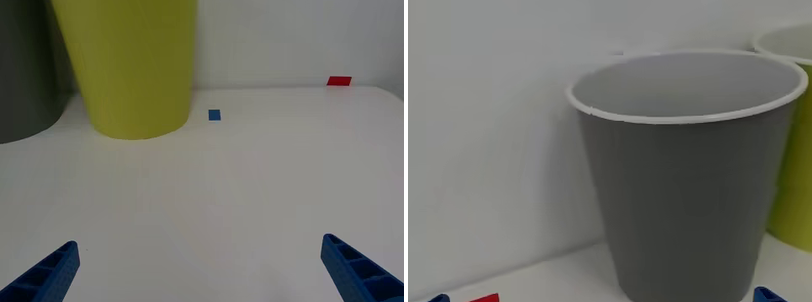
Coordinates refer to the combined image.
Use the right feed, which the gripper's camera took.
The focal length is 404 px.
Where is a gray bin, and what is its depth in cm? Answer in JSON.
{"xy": [687, 186], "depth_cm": 31.5}
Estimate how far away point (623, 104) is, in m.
0.441
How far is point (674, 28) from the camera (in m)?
0.448
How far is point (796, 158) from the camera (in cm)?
42.8
